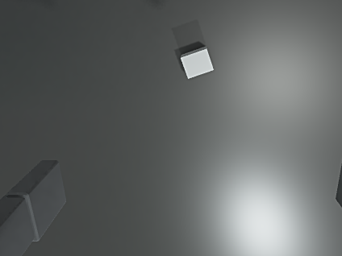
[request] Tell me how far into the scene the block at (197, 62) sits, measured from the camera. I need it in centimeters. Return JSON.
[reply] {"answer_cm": 35.3}
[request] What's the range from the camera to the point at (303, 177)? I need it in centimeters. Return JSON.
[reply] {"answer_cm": 42.9}
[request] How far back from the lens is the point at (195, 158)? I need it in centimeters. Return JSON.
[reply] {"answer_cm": 43.0}
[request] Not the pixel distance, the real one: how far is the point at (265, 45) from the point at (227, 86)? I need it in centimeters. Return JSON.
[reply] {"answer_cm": 7.1}
